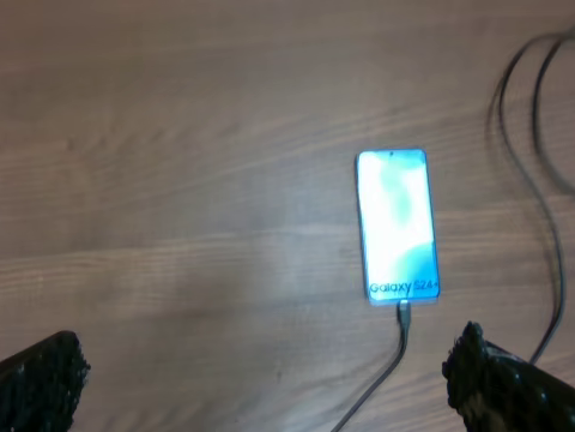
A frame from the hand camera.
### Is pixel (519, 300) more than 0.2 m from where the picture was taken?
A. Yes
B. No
A. Yes

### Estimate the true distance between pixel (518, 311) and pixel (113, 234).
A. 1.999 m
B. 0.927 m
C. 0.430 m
C. 0.430 m

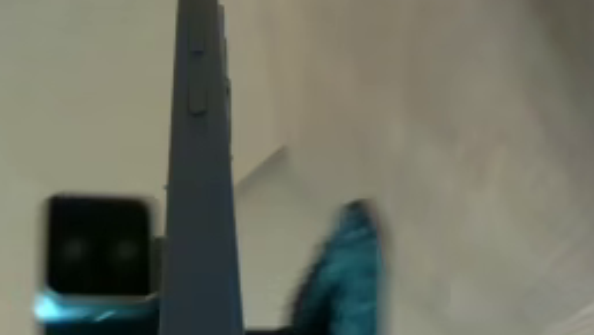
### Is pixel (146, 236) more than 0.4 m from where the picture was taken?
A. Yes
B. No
B. No

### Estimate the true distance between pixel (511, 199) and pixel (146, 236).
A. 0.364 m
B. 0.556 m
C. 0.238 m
A. 0.364 m

